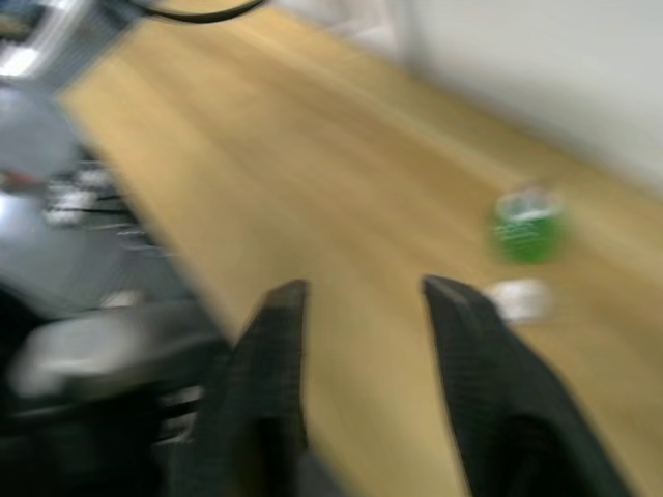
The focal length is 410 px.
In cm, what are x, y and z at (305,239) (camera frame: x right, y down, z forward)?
(-2.5, -1.0, 34.9)

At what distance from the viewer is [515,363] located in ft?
0.22

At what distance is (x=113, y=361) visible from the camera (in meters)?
0.41

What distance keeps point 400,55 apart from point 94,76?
0.47 metres

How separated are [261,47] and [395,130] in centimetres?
23.5

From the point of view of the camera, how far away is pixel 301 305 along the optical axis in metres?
0.09

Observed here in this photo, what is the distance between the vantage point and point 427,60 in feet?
1.23

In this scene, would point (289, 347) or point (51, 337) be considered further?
point (51, 337)

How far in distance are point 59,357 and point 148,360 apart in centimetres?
8.5

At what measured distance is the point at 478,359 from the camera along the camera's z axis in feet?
0.23

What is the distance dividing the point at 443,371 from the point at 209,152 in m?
0.41

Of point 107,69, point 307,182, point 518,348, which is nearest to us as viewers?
point 518,348

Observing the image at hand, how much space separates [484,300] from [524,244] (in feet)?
0.71

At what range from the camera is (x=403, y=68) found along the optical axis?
15.93 inches

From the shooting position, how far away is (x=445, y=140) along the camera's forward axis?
352mm

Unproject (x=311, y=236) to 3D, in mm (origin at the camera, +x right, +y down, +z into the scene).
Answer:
(-19, -12, 349)

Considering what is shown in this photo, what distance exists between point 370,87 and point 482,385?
1.274ft

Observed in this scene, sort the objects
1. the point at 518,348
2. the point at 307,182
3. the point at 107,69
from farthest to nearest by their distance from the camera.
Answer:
the point at 107,69 → the point at 307,182 → the point at 518,348

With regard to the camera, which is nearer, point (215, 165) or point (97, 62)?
point (215, 165)

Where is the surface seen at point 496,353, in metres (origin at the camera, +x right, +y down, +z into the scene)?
(0.028, 0.017, 0.069)

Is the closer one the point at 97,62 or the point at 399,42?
the point at 399,42

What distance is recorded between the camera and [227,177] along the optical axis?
411 millimetres

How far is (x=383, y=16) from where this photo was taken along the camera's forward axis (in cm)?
36.7
